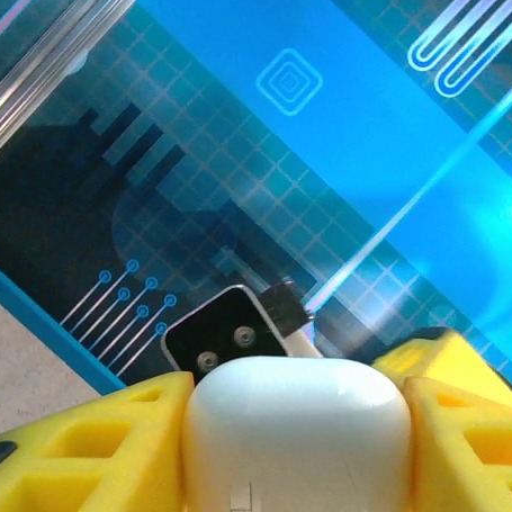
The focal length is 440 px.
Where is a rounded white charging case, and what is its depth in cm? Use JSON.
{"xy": [286, 433], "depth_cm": 7.1}
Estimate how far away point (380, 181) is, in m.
0.629
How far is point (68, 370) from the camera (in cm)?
54.7
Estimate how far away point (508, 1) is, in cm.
61.6
